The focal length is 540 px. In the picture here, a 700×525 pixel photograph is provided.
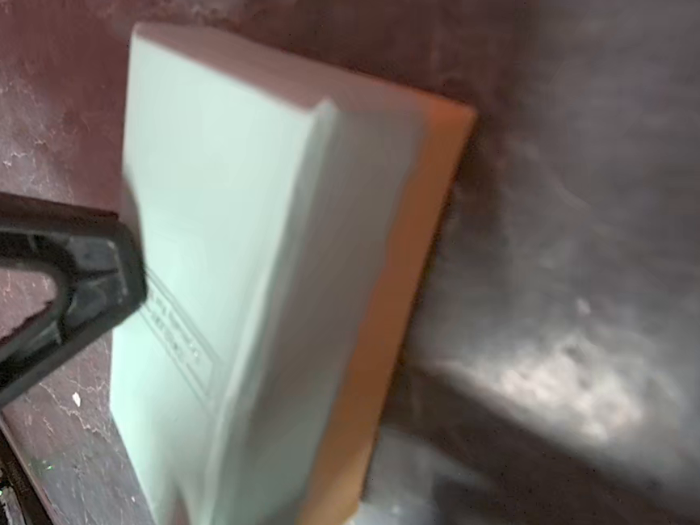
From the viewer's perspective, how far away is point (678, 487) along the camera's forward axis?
78 mm

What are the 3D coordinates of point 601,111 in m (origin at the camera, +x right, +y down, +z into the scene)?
(0.027, -0.016, 0.074)

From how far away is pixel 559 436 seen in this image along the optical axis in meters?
0.086

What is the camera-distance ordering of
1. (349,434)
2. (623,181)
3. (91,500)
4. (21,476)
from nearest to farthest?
(623,181) < (349,434) < (91,500) < (21,476)

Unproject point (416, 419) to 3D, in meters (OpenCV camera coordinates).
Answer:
(0.010, 0.025, 0.101)

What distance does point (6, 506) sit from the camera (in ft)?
1.129

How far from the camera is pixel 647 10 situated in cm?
6.9

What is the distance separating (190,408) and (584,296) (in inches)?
2.18

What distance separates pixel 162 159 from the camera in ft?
0.268

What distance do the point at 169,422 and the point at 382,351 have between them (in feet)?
0.123

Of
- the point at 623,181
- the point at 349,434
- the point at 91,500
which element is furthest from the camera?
the point at 91,500

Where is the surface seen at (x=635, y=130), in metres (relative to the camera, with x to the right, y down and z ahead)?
(0.030, -0.014, 0.072)

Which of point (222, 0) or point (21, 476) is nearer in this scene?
point (222, 0)

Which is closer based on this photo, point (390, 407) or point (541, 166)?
point (541, 166)

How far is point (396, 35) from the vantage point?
87 millimetres

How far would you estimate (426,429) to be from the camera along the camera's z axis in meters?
0.100

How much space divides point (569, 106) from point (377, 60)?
2.8 cm

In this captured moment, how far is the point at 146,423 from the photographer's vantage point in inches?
3.80

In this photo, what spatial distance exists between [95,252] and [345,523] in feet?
0.232

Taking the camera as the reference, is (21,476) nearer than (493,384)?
No

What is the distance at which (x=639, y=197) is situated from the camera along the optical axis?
0.241 feet
